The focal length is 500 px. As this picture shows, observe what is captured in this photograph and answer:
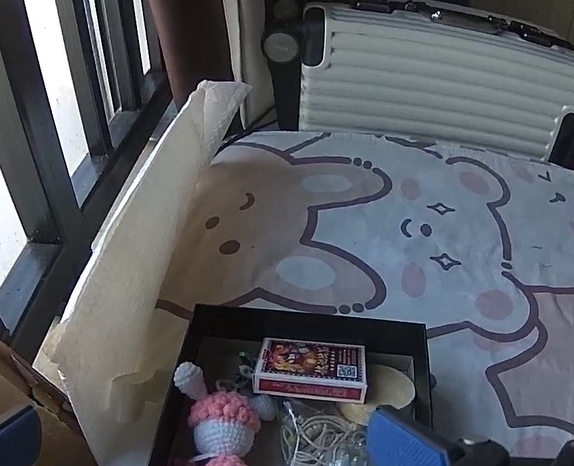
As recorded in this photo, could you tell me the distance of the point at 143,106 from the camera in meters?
0.68

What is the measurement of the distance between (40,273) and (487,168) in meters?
0.60

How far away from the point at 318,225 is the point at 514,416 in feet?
0.99

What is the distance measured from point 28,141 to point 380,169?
44.8cm

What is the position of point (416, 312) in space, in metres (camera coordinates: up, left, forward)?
(-0.076, -0.130, 0.481)

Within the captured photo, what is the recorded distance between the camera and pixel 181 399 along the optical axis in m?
0.35

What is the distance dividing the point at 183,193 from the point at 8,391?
0.25 meters

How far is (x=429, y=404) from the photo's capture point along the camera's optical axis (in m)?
0.34

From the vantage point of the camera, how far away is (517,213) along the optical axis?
0.62 meters

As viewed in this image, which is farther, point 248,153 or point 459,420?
point 248,153

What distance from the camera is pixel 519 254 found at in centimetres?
55.8

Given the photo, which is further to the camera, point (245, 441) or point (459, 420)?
point (459, 420)

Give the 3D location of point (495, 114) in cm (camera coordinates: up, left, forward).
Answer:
(18.2, -31.6, 68.9)

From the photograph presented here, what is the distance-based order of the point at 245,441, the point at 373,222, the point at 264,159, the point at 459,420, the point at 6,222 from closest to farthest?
the point at 245,441 → the point at 459,420 → the point at 6,222 → the point at 373,222 → the point at 264,159

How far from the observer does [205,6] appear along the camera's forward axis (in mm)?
569

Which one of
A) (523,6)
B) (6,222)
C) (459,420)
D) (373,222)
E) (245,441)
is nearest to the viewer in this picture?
(245,441)

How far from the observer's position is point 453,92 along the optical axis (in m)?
0.67

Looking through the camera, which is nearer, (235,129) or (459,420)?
(459,420)

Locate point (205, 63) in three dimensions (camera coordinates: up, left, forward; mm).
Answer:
(227, 101, 630)

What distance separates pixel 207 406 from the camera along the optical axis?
0.34m

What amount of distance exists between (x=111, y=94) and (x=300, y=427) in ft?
1.71

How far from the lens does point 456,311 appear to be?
0.48 meters

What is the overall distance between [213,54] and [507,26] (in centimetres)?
45.9
